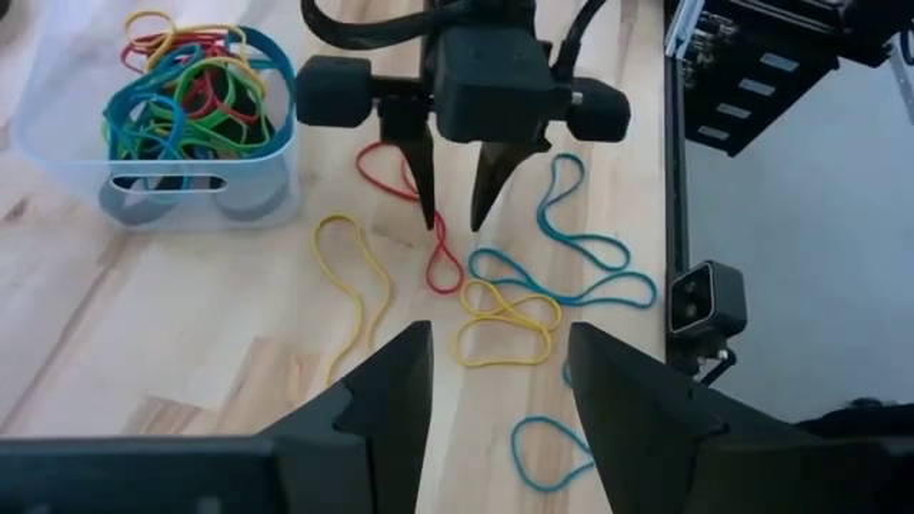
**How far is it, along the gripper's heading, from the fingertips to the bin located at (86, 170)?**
14 cm

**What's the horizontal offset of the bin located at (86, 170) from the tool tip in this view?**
left 21 cm

